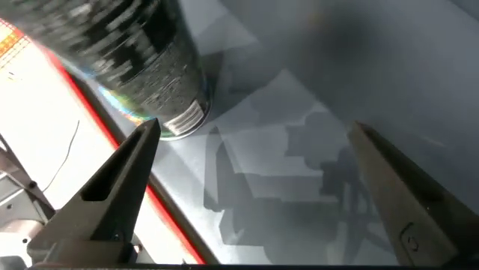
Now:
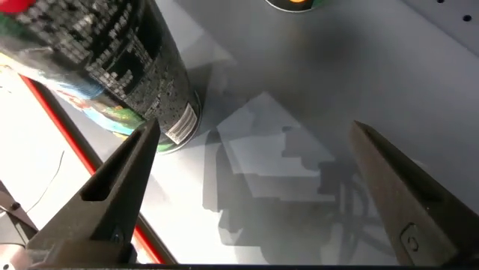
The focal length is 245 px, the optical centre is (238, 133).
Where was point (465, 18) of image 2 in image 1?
out of view
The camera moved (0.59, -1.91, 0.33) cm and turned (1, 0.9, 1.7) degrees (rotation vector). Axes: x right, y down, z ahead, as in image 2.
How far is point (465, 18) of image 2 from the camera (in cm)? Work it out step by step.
Match in image 1: out of view, so can't triangulate
Depth by eye ≈ 21.1 cm
